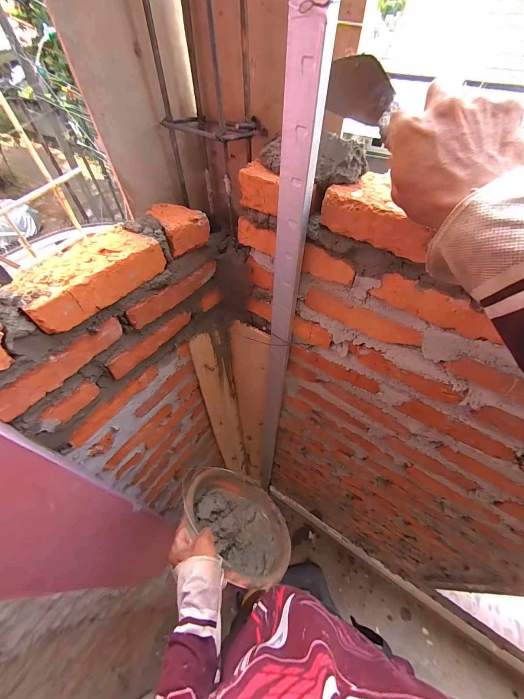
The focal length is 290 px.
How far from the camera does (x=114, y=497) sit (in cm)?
55.7

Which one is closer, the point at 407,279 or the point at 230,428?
the point at 407,279

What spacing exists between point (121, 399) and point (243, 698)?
0.443 m

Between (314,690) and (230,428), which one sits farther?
(230,428)

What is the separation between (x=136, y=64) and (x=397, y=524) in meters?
1.350

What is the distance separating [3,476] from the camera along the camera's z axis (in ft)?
1.117

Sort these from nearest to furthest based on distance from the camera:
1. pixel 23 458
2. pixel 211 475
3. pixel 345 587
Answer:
pixel 23 458 → pixel 211 475 → pixel 345 587

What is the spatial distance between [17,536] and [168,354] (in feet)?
1.140

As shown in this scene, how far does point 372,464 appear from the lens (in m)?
0.794

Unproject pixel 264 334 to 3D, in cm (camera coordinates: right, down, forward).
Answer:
(0.4, -3.3, 61.2)

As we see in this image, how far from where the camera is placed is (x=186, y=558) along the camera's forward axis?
471 millimetres

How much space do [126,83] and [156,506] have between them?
1.022m

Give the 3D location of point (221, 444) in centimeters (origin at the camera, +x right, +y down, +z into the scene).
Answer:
(-16.4, 38.3, 116.8)

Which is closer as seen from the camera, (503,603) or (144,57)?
(144,57)

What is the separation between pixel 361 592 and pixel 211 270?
1980 millimetres

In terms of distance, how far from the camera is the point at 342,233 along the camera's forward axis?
0.378m

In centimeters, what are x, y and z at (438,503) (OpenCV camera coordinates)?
(44.1, 38.5, 73.0)

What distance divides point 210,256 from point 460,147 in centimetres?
41.1

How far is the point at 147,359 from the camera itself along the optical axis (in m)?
0.543

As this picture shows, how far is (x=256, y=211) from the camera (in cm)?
42.7

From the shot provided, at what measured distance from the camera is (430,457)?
612mm

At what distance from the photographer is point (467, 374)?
44.4 cm

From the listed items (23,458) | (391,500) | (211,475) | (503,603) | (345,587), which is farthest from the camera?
(345,587)
